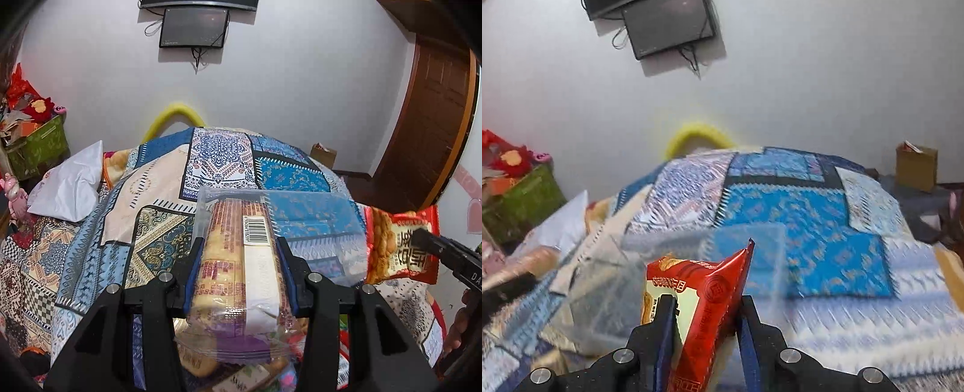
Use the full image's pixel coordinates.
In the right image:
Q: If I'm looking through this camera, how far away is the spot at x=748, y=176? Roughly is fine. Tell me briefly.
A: Depth: 53 centimetres.
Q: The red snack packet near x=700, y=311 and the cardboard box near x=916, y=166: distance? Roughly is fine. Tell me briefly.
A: Roughly 125 centimetres.
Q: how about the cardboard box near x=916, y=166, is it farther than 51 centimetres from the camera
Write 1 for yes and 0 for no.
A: 1
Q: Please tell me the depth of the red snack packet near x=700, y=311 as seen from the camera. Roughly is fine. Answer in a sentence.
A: It's about 10 centimetres away.
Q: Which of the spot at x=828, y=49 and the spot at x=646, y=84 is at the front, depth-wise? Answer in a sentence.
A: The spot at x=828, y=49 is nearer the lens.
